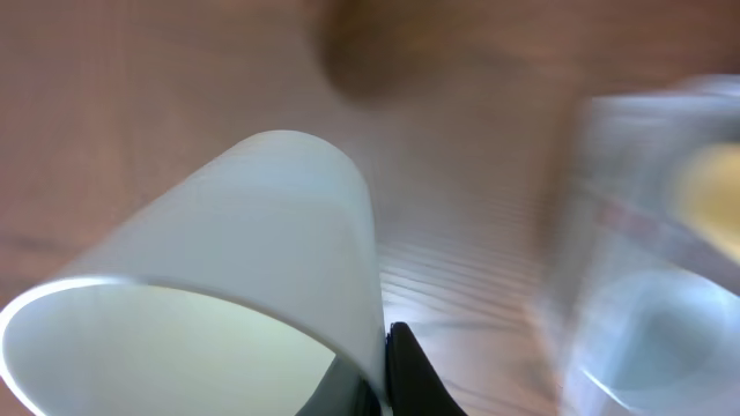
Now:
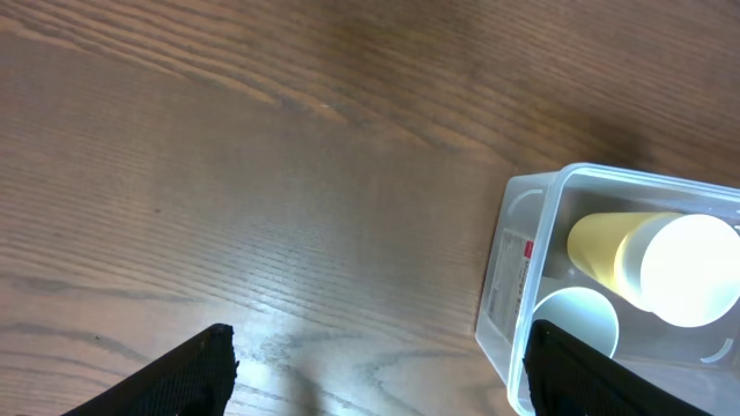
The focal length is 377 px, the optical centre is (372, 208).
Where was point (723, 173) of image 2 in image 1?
out of view
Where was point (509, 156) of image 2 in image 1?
[561, 68]
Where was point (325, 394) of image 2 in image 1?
hidden
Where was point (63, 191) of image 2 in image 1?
[26, 156]
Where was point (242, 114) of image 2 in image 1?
[200, 45]
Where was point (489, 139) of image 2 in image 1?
[532, 45]
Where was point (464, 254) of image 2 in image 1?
[497, 205]
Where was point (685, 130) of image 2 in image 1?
out of view
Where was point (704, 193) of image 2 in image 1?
out of view
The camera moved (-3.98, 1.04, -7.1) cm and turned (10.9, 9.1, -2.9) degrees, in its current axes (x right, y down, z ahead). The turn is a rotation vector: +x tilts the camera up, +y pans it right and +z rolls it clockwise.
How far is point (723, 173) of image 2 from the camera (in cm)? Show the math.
In image 1: out of view, so can't triangulate
Depth ≈ 37.0 cm
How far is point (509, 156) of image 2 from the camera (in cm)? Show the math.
In image 1: (561, 68)
Lens distortion: small
Corrected for the turn = (561, 68) rotated by (-10.9, -9.1, 2.9) degrees = (489, 158)
Parallax in x = 489 − 509 = -20 px
Pixels from centre = 489 − 372 = 117 px
Depth = (focal length × move right − pixels from centre × move ahead) ÷ parallax = (377 × (-3.98) − 117 × (-7.1)) ÷ (-20) = (-1500.46 − (-830.7)) ÷ (-20) = -669.76 ÷ (-20) = 33.5 cm
